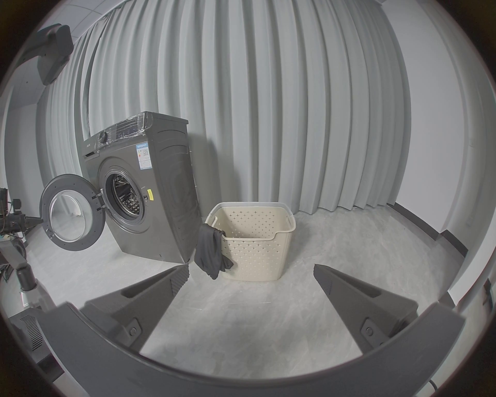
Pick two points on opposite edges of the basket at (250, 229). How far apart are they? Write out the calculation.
Real size ≈ 42.2 cm
Opposite edges: (250, 201), (250, 281)
Size in the image = 281 - 201 = 80 px
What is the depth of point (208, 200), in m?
1.189
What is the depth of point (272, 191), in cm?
111.7
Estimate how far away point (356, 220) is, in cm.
108.3
